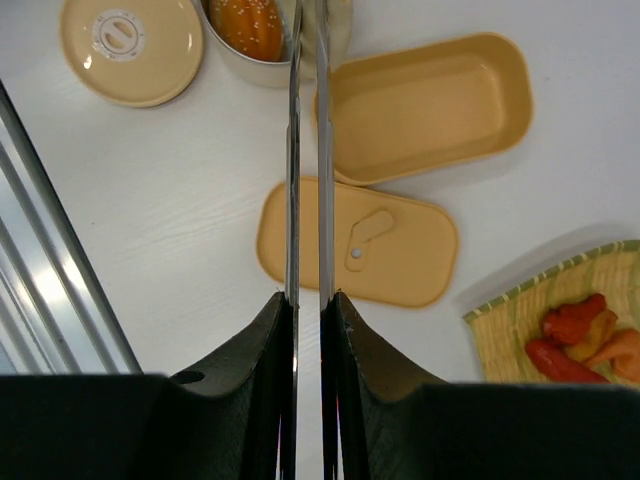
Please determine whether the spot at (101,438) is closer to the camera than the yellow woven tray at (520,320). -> Yes
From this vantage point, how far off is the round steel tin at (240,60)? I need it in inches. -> It's about 11.7 inches away.
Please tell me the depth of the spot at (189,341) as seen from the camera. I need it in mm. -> 363 millimetres, roughly.
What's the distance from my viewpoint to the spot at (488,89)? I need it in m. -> The camera is 0.364 metres from the spot at (488,89).
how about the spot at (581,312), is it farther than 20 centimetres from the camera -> Yes
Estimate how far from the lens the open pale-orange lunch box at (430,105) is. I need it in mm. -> Depth: 361 millimetres.
